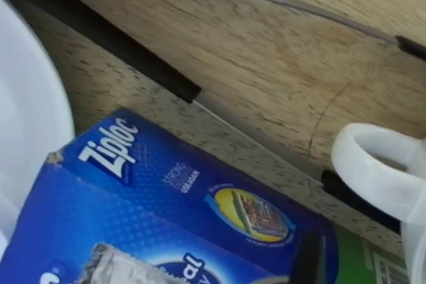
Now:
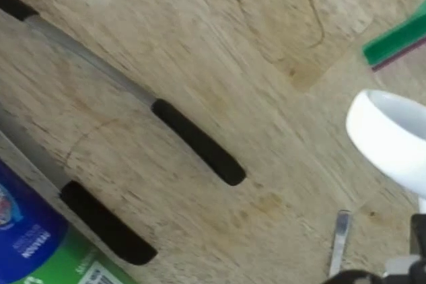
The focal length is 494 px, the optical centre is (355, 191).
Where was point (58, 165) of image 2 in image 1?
[305, 158]
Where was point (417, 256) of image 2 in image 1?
on the gripper
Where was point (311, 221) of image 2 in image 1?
out of view
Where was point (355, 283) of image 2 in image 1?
on the gripper
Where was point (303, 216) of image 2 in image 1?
out of view
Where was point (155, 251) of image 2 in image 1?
out of view
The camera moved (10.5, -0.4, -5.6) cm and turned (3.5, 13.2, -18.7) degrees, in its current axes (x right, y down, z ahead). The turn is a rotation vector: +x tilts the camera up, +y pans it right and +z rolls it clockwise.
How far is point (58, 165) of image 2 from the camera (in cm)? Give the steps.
In image 1: (305, 158)
Lens distortion: small
Corrected for the turn = (305, 158) rotated by (-3.5, -13.2, 18.7) degrees = (197, 153)
Parallax in x = 197 - 58 = 139 px
Pixels from centre = 197 - 355 = -158 px
Depth = (focal length × move right - pixels from centre × move ahead) / parallax = (494 × 10.5 - (-158) × (-5.6)) / 139 = (5187 - 884.8) / 139 = 4302.2 / 139 = 31.0 cm
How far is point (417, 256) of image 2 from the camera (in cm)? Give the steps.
In image 1: it moves with the camera, so can't triangulate
Estimated depth ≈ 14.5 cm
